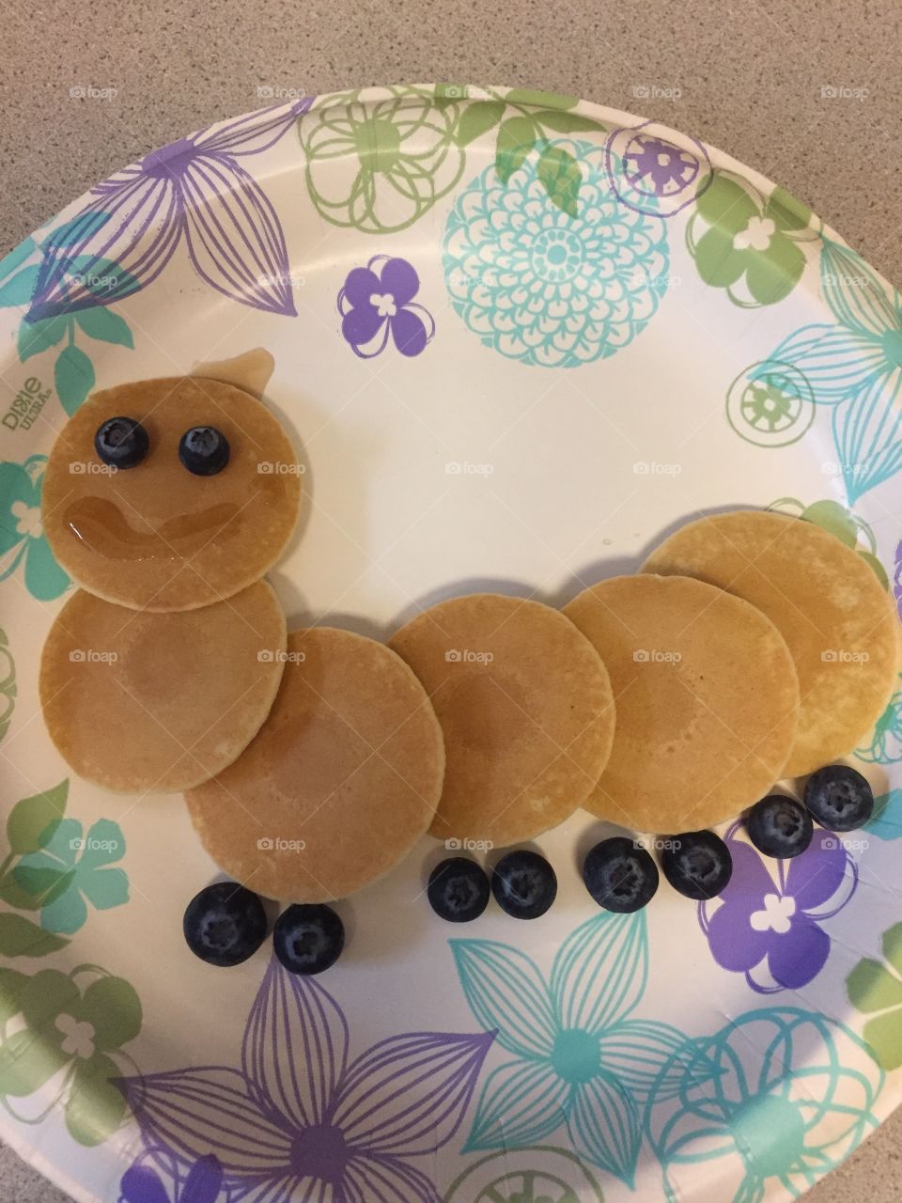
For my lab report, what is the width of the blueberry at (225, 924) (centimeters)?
roughly 1.6 cm
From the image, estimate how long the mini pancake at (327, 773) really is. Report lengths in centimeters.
roughly 5.3 cm
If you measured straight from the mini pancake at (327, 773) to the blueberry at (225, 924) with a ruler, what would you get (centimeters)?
roughly 3.3 cm
